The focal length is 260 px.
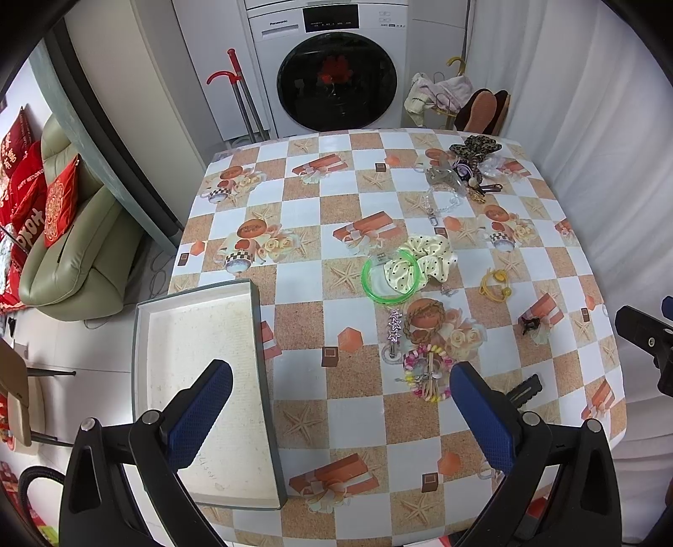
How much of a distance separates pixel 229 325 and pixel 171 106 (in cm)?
79.2

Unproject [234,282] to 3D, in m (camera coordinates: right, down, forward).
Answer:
(-0.144, -0.007, 0.337)

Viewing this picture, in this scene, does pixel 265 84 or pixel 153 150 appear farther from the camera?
pixel 265 84

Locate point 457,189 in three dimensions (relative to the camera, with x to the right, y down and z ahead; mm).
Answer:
(221, -183, 424)

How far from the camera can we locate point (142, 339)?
319 mm

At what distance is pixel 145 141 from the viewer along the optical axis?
63.9 centimetres

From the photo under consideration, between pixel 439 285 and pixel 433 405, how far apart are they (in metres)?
0.165

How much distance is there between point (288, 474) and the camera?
0.254m

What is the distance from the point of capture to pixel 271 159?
491 mm

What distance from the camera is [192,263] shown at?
39.6cm

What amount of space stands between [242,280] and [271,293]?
0.047 meters

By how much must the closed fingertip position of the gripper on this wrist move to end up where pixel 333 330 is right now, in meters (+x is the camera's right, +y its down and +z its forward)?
(-0.008, 0.021, 0.203)

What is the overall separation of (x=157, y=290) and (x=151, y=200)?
444 mm

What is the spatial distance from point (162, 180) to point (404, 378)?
3.671 ft

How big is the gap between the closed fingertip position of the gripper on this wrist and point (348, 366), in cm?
19.3

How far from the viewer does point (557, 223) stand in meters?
0.388

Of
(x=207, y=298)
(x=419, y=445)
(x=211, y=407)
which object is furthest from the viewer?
(x=207, y=298)

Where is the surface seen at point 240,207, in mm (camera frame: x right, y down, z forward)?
(-184, -149, 442)

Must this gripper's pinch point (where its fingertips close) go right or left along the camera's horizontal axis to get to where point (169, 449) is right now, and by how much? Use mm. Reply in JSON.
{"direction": "left", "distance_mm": 53}

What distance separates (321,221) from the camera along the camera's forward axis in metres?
0.412

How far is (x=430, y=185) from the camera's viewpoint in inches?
17.16

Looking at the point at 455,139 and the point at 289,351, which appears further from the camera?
the point at 455,139

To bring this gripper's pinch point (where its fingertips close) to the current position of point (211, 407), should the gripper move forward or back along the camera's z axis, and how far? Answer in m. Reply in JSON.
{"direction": "back", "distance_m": 0.042}

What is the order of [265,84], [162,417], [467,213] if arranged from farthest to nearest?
[265,84], [467,213], [162,417]

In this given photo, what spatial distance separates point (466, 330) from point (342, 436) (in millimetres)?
211

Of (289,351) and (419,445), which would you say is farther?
(289,351)

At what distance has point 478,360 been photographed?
299 millimetres
